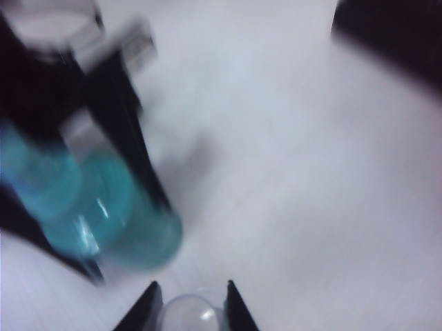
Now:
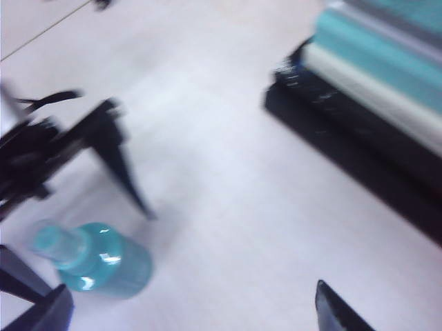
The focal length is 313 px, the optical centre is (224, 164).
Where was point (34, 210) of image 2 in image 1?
hidden
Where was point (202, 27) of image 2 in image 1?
out of view
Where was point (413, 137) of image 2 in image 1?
out of view
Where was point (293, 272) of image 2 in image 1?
[393, 272]
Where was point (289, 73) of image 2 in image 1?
out of view
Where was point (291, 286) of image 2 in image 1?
[392, 293]
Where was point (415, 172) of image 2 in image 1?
out of view
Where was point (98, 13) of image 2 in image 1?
out of view
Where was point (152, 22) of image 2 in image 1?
out of view
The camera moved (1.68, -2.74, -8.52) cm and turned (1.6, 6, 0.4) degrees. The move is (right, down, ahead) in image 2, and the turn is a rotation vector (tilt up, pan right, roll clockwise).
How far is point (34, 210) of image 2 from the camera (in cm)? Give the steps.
Same point in image 1: hidden, so can't triangulate
Depth by eye ~ 32.1 cm
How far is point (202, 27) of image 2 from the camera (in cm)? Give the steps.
Same point in image 1: out of view, so can't triangulate
Depth by eye ~ 41.0 cm
